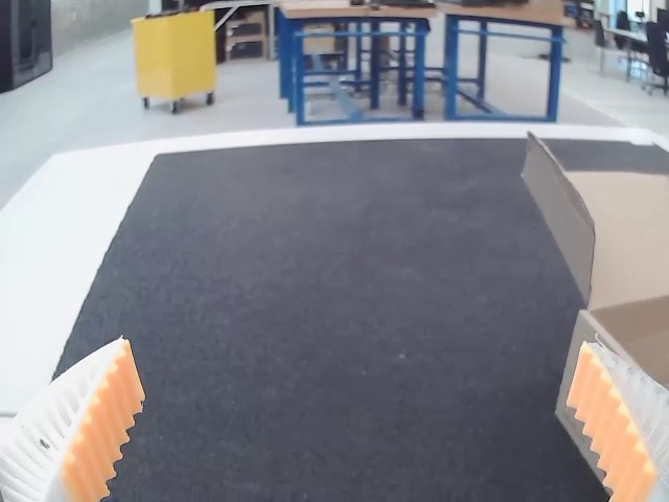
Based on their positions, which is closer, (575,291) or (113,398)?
(113,398)

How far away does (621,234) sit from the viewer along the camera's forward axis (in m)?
0.382

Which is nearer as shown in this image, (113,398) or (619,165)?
(113,398)

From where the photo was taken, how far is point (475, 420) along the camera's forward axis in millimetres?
379

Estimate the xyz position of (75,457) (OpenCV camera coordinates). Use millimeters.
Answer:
(-53, 36, 88)

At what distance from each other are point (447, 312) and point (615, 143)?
2.494 feet

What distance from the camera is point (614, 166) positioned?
2.984 ft

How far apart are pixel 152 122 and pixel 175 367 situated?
3.984m

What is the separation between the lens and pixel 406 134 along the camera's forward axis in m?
1.023

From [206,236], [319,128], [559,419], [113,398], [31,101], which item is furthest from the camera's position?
[31,101]

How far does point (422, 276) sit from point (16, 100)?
260.84 inches

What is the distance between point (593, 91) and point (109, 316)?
5782 millimetres

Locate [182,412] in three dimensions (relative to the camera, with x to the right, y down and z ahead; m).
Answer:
(-0.127, 0.108, 0.381)

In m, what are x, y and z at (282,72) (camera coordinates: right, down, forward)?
(-0.623, -1.504, 4.365)

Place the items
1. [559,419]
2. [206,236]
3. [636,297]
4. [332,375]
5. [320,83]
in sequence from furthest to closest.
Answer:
[320,83]
[206,236]
[332,375]
[559,419]
[636,297]

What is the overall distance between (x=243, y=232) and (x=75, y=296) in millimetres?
212

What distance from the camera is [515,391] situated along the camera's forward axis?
405mm

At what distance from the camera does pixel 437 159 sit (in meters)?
0.894

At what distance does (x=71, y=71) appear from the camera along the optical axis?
265.82 inches

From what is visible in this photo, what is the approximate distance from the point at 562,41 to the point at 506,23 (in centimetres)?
42.6

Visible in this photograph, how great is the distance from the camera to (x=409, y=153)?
3.023 ft

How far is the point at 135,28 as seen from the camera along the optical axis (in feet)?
13.469

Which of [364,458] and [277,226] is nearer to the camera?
[364,458]
